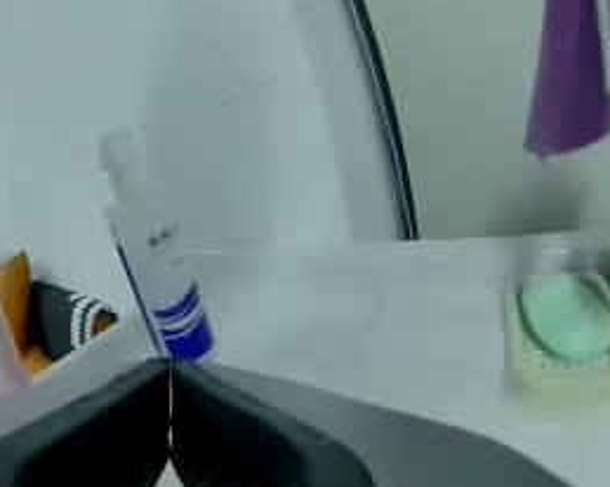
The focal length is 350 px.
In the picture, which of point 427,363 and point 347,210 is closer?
point 427,363

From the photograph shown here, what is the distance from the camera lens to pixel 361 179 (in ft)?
1.438

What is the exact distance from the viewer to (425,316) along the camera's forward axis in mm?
334

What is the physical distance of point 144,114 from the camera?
463mm

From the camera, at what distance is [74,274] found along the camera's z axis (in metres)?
0.825

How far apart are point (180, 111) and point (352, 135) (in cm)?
22.5

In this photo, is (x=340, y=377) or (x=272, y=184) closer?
(x=340, y=377)

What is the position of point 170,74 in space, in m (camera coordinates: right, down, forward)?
(-0.166, -0.224, 0.411)

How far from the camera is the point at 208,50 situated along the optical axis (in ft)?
1.227

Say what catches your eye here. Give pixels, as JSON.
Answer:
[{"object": "green soap dish", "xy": [566, 325]}]

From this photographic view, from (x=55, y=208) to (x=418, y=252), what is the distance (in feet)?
2.640

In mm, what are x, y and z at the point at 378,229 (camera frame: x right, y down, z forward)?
(96, -17, 487)

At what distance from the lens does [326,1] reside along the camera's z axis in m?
0.386

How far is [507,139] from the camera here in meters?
0.453

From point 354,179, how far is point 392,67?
0.595ft

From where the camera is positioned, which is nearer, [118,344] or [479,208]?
[118,344]

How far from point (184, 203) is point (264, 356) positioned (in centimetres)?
27.1

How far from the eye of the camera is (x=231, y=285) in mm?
449
